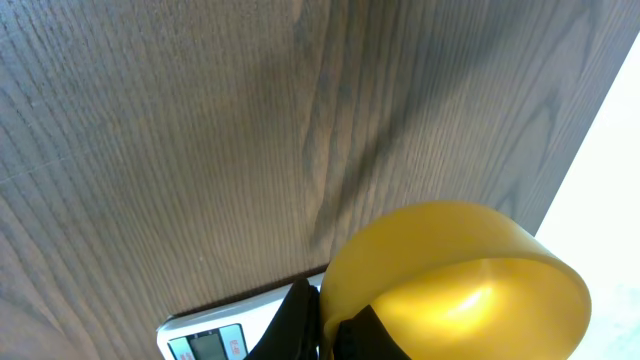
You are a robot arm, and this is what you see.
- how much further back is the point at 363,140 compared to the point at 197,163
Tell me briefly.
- The point at 363,140 sits 44 mm further back.
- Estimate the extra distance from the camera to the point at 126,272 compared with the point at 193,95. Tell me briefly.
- That's about 42 mm.
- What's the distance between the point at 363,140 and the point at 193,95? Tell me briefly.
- approx 118 mm
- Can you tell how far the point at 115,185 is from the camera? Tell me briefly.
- 178 mm, roughly.
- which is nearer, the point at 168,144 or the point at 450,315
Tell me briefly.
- Should be the point at 450,315.
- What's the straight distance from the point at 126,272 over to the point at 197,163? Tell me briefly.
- They're about 91 mm apart.
